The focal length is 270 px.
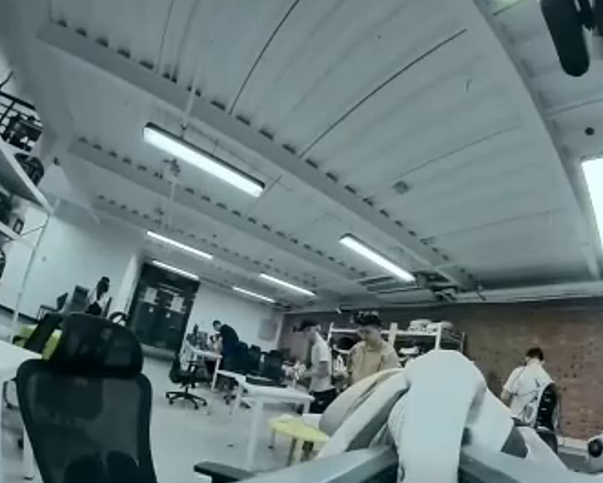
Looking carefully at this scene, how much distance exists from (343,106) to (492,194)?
1.506 meters

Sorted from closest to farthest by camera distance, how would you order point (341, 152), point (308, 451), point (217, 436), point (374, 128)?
point (308, 451) < point (374, 128) < point (341, 152) < point (217, 436)

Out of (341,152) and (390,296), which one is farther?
(390,296)

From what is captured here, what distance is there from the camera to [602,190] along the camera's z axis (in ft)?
3.603

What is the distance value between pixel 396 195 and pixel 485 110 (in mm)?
1337

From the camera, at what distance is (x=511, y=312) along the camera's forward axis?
301.3 cm

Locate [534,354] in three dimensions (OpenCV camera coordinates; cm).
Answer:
(220.1, 104.2, 184.9)

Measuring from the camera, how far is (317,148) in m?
2.639

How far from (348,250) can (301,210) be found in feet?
3.597

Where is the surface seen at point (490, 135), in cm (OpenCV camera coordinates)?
(128.4, -86.1, 170.0)

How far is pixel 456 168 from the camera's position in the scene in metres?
2.129

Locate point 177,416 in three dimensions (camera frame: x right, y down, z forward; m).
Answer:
(-1.826, 2.158, 3.384)

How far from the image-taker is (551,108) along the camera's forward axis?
1.268m

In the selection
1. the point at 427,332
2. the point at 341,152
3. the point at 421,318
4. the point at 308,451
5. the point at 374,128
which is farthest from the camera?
the point at 421,318

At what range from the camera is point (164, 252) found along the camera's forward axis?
6223mm

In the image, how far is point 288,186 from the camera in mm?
3376

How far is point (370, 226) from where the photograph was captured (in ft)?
10.328

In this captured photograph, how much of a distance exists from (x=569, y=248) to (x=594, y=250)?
1.252 ft

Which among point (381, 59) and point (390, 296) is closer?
point (381, 59)

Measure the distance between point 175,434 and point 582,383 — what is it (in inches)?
189.47

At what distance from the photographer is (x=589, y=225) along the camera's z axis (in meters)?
1.645

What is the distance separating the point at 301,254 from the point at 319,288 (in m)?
1.240

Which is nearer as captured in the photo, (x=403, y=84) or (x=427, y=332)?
(x=403, y=84)
